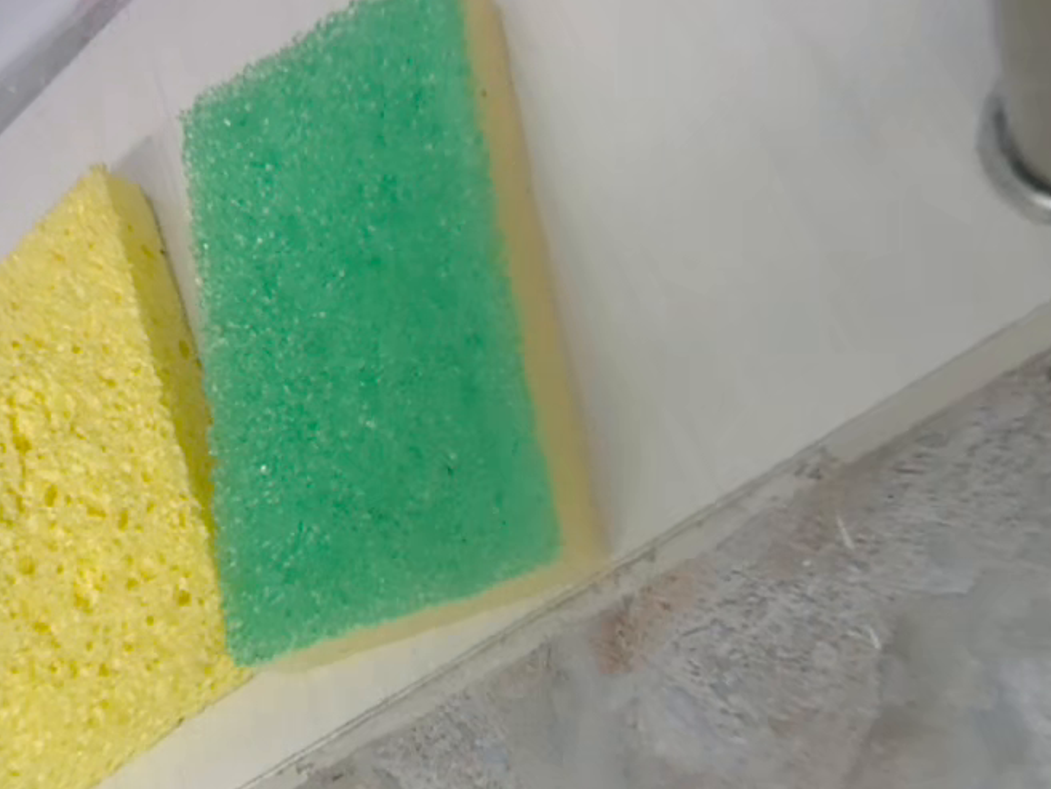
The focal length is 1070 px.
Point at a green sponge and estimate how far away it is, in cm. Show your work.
Position in the image: (373, 317)
Endpoints: (328, 20), (419, 629)
Size in the image = √((419 - 328)² + (629 - 20)²) = 616 px
Actual size ≈ 12.0 cm
Distance = focal length × actual size / size in the image = 1070 × 12.0 / 616 = 20.8 cm
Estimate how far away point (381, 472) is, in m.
0.191
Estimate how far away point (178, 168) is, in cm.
26.6
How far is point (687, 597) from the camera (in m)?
0.241
